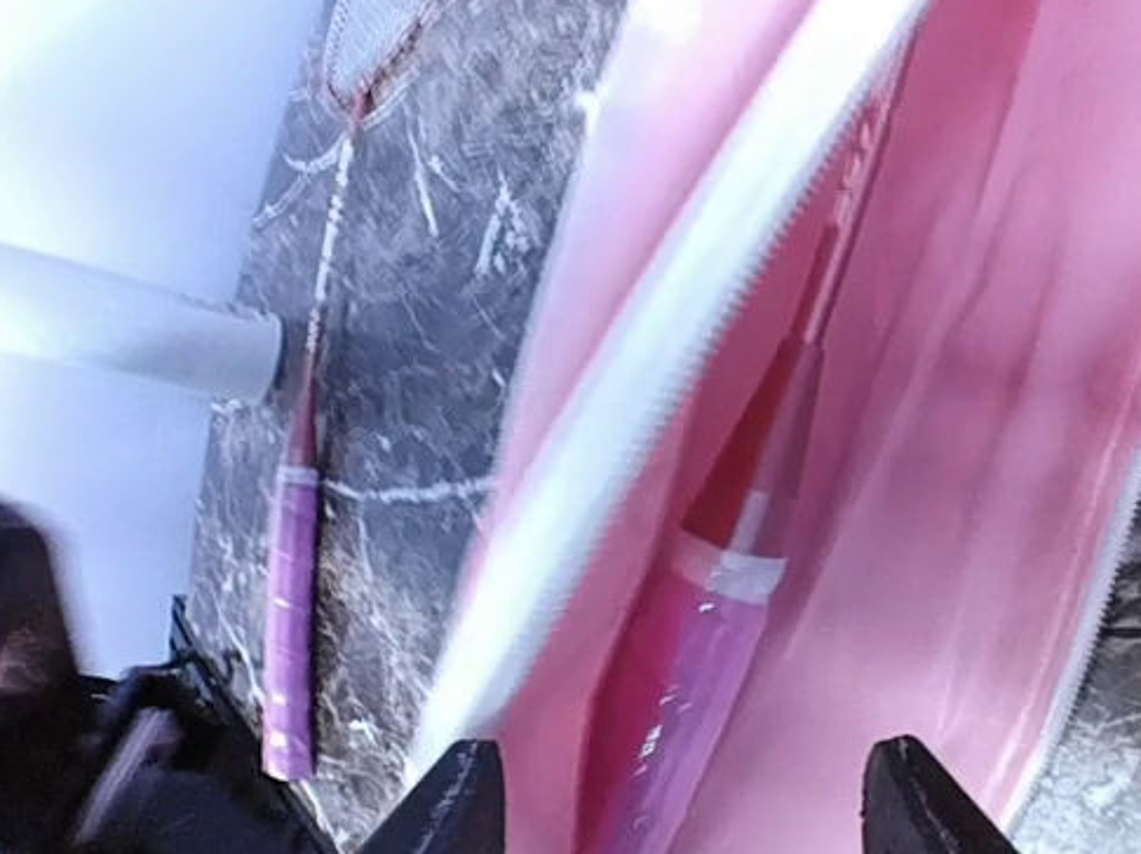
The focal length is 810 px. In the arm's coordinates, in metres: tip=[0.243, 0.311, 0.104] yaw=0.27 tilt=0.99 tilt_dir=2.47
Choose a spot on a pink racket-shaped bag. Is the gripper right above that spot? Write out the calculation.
Pink racket-shaped bag: at (1022, 34)
Spot straight below the gripper: (961, 699)
Gap right in the image ≈ 0.037 m
Gap up in the image ≈ 0.149 m
Image right, in the arm's axes = (cos(yaw), sin(yaw)) = (cos(0.27), sin(0.27)) = (0.964, 0.267)
Image up, in the arm's axes = (-sin(yaw), cos(yaw)) = (-0.267, 0.964)
Move = gap right * image right + gap up * image up = 0.037 * (0.964, 0.267) + 0.149 * (-0.267, 0.964) = (-0.004, 0.154) m
Goal = tip + move = (0.243, 0.311) + (-0.004, 0.154) = (0.239, 0.465) m
Distance to move = sqrt((-0.004)^2 + 0.154^2) = 0.154 m
Lined up (within 0.02 m)? 0.154 >= 0.02, so no
